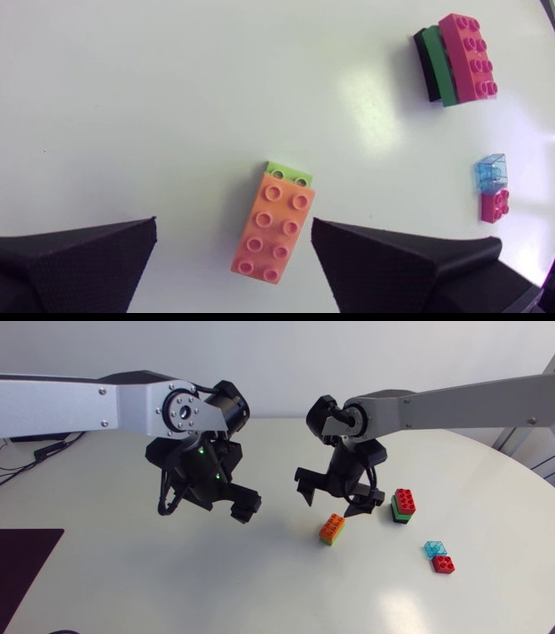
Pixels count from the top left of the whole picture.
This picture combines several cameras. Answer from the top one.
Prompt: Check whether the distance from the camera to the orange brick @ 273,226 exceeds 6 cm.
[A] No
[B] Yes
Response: B

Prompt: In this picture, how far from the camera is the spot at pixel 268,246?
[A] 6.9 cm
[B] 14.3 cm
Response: B

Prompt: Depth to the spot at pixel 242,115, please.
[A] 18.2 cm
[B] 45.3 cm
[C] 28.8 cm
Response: A

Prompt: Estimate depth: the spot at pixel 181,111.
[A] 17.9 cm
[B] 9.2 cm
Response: A

